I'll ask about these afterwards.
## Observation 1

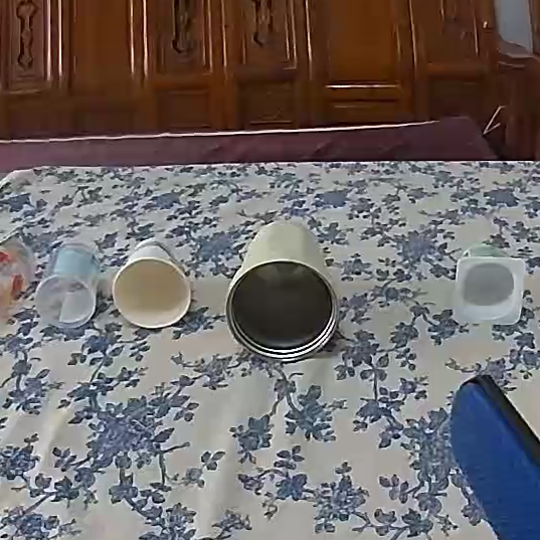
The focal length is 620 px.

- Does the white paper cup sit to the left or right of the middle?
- Left.
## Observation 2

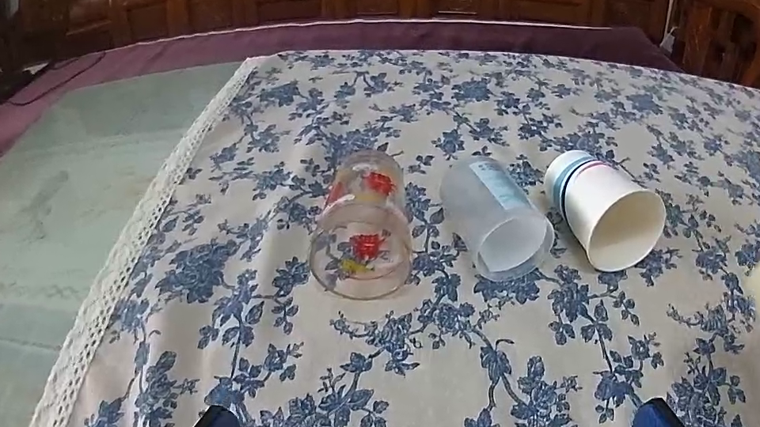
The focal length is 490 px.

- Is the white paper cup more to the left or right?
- Right.
